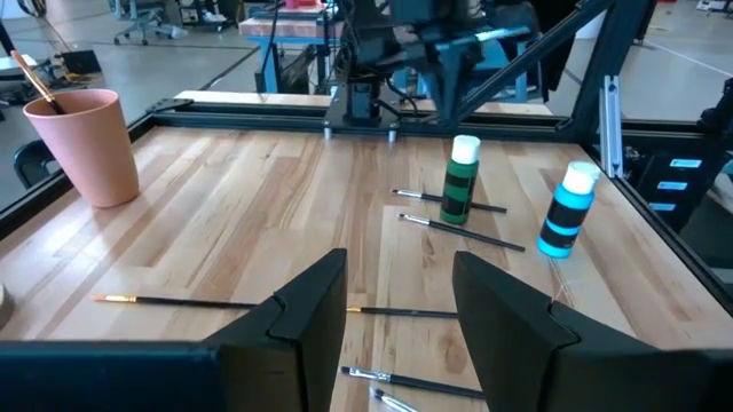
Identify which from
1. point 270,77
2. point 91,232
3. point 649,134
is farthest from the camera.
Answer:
point 270,77

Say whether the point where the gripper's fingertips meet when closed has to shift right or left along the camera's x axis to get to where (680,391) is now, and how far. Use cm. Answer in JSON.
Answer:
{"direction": "right", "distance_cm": 2.2}

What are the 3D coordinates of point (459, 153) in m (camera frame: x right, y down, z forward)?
(0.094, -0.057, 0.384)

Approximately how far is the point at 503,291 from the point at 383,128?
54.9 cm

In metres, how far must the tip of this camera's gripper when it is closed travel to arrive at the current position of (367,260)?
0.273

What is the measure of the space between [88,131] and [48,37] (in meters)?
5.230

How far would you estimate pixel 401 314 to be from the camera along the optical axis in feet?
1.064

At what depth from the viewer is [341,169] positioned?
0.531 meters

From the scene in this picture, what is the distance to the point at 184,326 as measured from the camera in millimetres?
311

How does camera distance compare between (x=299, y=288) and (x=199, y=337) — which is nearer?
(x=299, y=288)

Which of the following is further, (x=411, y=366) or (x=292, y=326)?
(x=411, y=366)

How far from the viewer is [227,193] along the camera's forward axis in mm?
477

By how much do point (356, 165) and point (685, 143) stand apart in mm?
529

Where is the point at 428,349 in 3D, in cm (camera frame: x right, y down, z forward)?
(4.8, 11.3, 29.6)

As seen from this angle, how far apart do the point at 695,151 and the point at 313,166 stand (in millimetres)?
612

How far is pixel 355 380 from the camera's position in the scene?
275 millimetres

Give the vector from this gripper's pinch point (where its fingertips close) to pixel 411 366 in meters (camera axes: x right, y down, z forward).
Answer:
(0.023, 0.102, 0.174)

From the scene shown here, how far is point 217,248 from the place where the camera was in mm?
390

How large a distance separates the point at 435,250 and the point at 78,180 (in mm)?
411

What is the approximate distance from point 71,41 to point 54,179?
5010 millimetres

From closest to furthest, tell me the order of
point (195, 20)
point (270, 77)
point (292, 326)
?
point (292, 326) → point (270, 77) → point (195, 20)

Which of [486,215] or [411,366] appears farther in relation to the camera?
[486,215]

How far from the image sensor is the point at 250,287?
13.68 inches

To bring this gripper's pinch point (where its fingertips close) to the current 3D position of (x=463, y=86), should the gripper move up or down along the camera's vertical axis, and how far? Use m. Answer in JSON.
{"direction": "up", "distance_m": 0.150}

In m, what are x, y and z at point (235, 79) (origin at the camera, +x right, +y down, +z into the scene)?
(-1.258, -1.219, 3.478)

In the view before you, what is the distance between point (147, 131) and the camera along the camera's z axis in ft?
2.060

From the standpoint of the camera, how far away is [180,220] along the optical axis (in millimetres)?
430
